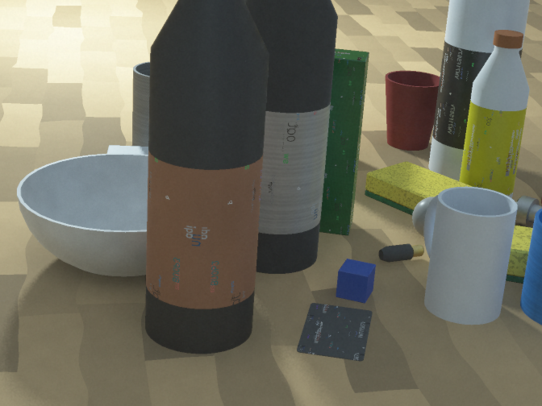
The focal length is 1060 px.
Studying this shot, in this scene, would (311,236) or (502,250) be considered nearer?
(502,250)

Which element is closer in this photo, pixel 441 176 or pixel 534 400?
pixel 534 400

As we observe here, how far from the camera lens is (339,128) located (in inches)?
40.06

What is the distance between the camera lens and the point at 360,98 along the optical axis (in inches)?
39.49

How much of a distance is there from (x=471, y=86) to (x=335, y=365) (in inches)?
18.38

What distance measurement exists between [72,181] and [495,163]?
0.444 m

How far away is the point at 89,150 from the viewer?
1242 mm

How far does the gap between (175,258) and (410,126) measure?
56.7 cm

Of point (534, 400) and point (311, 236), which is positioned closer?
point (534, 400)

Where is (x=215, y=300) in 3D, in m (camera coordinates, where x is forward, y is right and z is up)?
(0.814, -0.043, -0.075)

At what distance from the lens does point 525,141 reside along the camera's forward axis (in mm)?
1374

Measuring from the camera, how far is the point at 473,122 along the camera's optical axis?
1126 millimetres

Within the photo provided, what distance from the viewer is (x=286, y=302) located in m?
0.918

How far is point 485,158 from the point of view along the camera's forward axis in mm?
1125

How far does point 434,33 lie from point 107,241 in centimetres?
118.5

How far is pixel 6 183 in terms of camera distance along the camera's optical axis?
1.131 meters

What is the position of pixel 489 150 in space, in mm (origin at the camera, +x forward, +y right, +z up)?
(1121, 232, 56)
